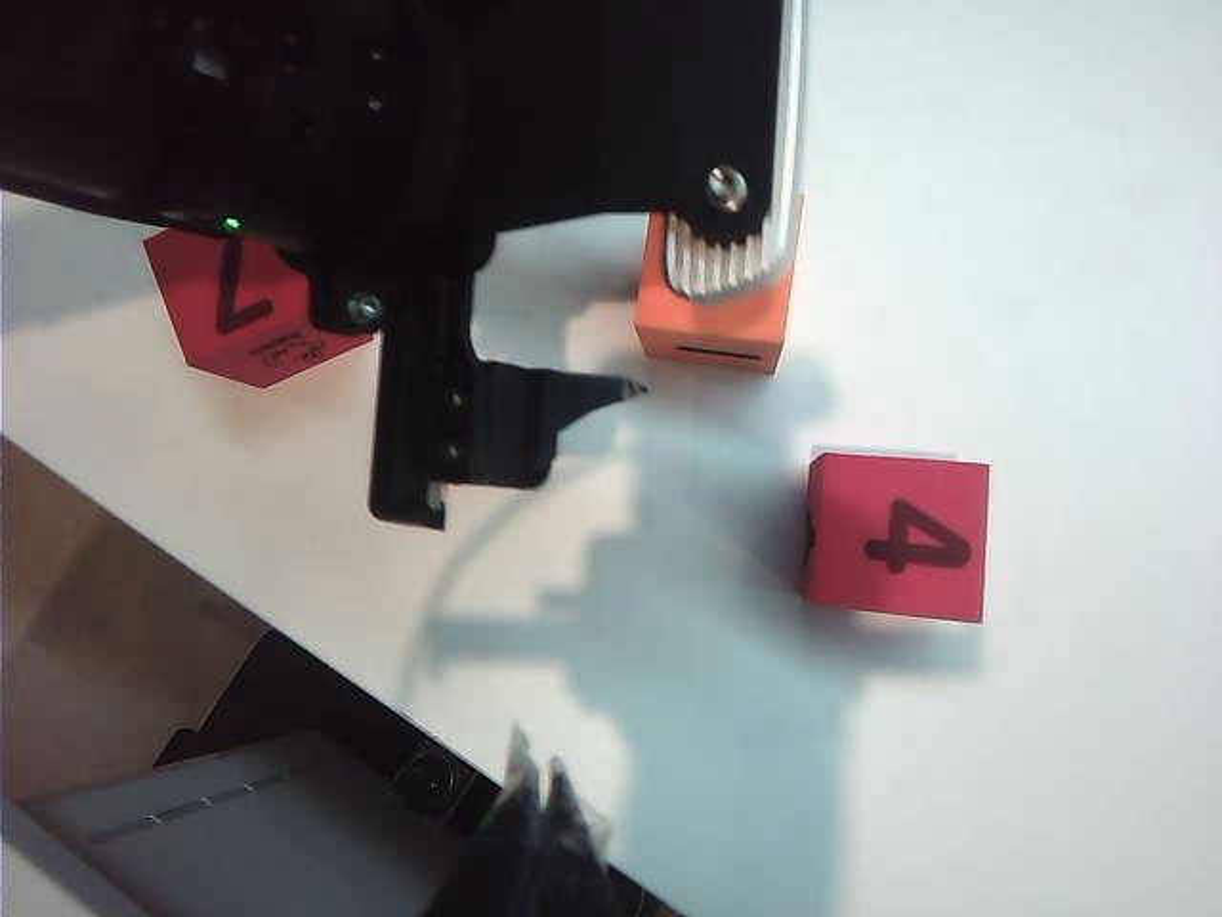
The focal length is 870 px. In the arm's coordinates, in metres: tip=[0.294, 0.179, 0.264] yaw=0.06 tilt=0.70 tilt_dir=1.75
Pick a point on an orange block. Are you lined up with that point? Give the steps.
Orange block: at (739, 333)
Spot straight below the gripper: (669, 646)
Offset right in the picture ≈ 0.025 m
Offset up in the picture ≈ 0.105 m
Picture right, in the arm's axes = (cos(yaw), sin(yaw)) = (cos(0.06), sin(0.06)) = (0.998, 0.060)
Picture up, in the arm's axes = (-sin(yaw), cos(yaw)) = (-0.060, 0.998)
Move = offset right × picture right + offset up × picture up = 0.025 × (0.998, 0.060) + 0.105 × (-0.060, 0.998) = (0.019, 0.106) m
Goal = tip + move = (0.294, 0.179) + (0.019, 0.106) = (0.313, 0.285) m
Length of the move = √(0.019² + 0.106²) = 0.108 m
Lined up (within 0.02 m)? 0.108 ≥ 0.02, so no
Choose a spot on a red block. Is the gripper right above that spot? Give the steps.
Red block: at (898, 524)
Spot straight below the gripper: (669, 646)
Offset right in the picture ≈ 0.075 m
Offset up in the picture ≈ 0.044 m
Picture right, in the arm's axes = (cos(yaw), sin(yaw)) = (cos(0.06), sin(0.06)) = (0.998, 0.060)
Picture up, in the arm's axes = (-sin(yaw), cos(yaw)) = (-0.060, 0.998)
Move = offset right × picture right + offset up × picture up = 0.075 × (0.998, 0.060) + 0.044 × (-0.060, 0.998) = (0.072, 0.048) m
Goal = tip + move = (0.294, 0.179) + (0.072, 0.048) = (0.366, 0.227) m
Length of the move = √(0.072² + 0.048²) = 0.087 m
Lined up (within 0.02 m)? 0.087 ≥ 0.02, so no
